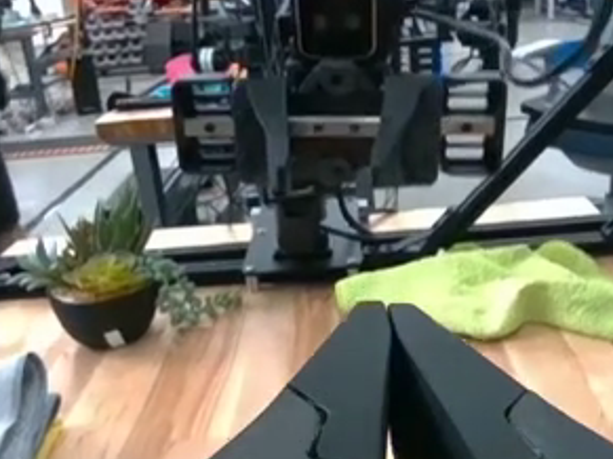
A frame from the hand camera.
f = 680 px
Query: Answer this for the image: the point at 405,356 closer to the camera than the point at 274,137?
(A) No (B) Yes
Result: B
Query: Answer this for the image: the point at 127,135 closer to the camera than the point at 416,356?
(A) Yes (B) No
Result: B
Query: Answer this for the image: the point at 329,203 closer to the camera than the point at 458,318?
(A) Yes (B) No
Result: B
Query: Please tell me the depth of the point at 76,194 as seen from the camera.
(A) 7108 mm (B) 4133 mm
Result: B
